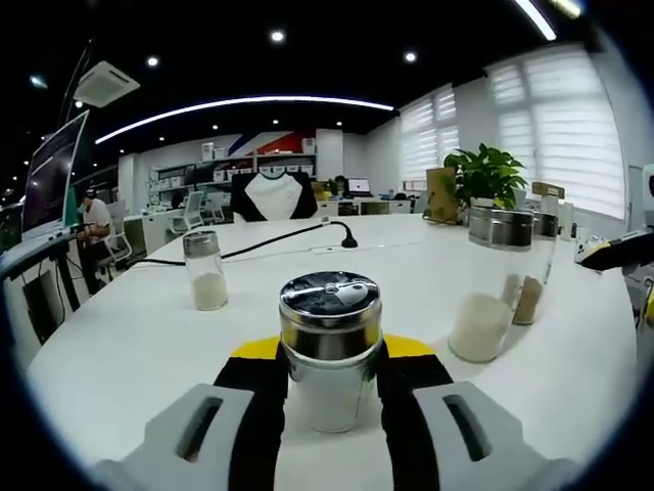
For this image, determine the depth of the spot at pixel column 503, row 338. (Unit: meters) 0.12 metres.
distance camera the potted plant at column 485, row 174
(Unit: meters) 0.66 metres.
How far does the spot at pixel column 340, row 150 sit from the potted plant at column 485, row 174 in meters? 4.83 metres.
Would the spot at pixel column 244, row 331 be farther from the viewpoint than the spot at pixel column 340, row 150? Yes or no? No.
